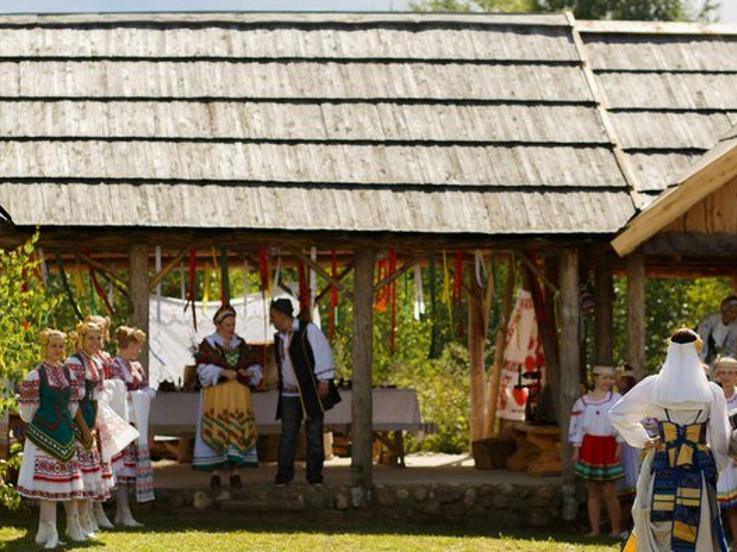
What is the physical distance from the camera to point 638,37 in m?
18.2

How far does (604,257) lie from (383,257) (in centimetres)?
234

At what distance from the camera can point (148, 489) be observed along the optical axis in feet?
46.2

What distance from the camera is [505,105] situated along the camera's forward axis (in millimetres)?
16645

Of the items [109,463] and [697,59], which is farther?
[697,59]

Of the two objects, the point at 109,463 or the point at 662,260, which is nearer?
the point at 109,463

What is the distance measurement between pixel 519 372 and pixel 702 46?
13.4 feet

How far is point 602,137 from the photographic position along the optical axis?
1611cm

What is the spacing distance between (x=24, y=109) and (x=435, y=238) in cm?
420

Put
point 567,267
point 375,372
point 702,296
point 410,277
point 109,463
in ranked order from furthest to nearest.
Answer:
point 702,296
point 375,372
point 410,277
point 567,267
point 109,463

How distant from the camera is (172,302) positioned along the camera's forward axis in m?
23.9

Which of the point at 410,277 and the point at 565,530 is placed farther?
the point at 410,277

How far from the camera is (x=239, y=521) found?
48.3 feet

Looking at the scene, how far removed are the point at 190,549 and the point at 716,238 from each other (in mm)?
5651

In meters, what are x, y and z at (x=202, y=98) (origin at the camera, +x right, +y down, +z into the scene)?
(-1.61, -1.72, 16.48)

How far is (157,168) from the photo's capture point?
1543 cm

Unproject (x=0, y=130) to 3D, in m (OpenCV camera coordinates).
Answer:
(-3.42, -1.35, 15.84)

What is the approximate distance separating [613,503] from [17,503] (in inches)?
194

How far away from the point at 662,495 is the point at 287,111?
7884mm

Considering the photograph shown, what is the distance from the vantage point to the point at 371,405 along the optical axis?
15.3 metres

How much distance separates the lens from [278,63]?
17.2m

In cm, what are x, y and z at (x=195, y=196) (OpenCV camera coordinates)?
(-154, -71, 1512)

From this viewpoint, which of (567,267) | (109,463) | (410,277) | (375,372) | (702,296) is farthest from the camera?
(702,296)
